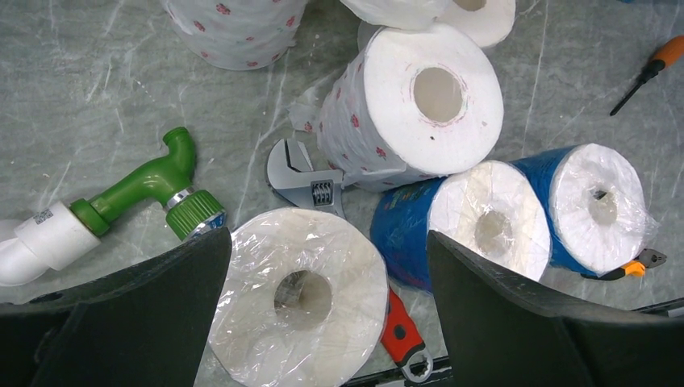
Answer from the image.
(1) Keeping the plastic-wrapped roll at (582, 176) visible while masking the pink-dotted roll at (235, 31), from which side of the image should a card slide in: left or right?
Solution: left
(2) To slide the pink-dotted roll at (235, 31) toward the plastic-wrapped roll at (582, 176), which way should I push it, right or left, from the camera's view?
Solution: right
